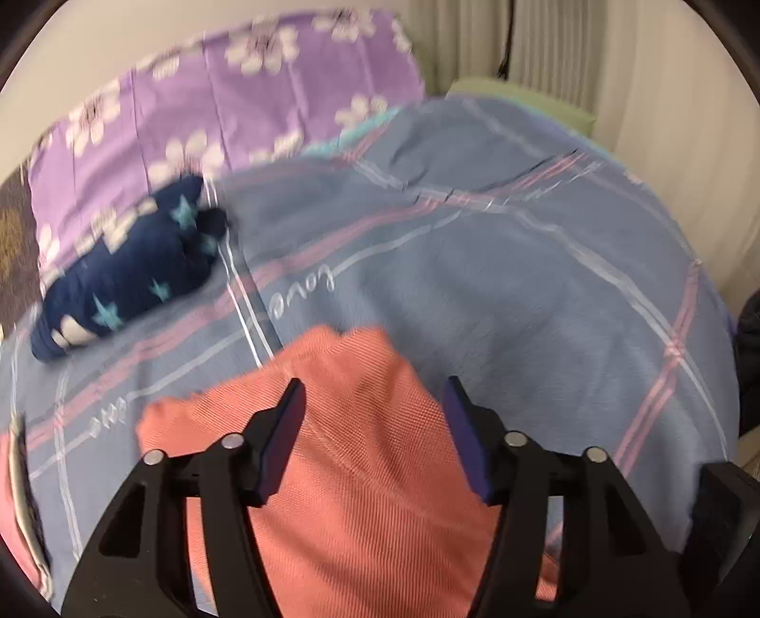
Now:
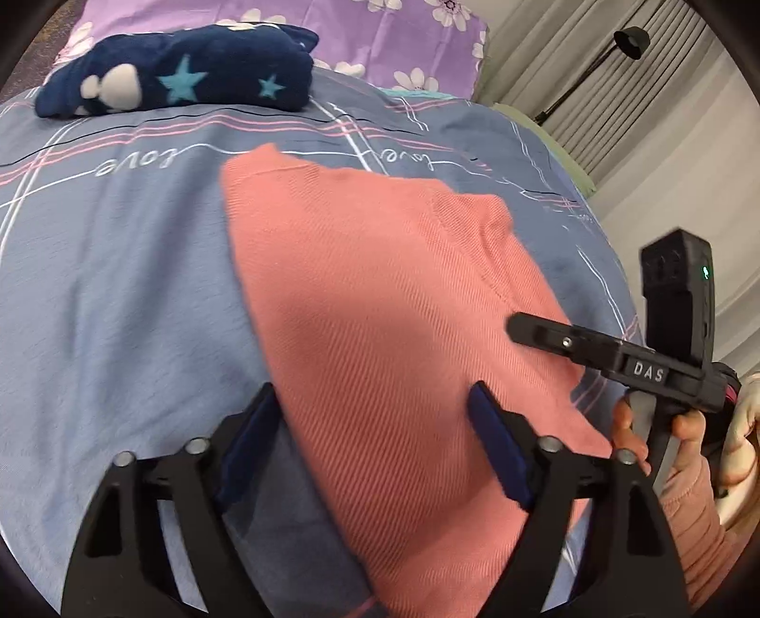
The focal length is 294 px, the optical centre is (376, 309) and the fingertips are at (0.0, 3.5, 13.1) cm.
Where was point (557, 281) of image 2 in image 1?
[535, 358]
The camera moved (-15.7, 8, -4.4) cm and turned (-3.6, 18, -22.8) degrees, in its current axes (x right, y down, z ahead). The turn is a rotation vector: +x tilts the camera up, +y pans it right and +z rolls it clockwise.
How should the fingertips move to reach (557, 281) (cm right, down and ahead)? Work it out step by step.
Match in image 1: (535, 358)
Lens distortion: too large to triangulate
Estimated depth ≈ 25.5 cm
Right of the camera ≈ 18.3 cm
Down from the camera ≈ -2.9 cm
From the fingertips = (right, down, depth) − fingertips = (18.3, -2.9, 25.5) − (0.0, 3.5, 13.1) = (18.3, -6.4, 12.4) cm
Between the fingers? no
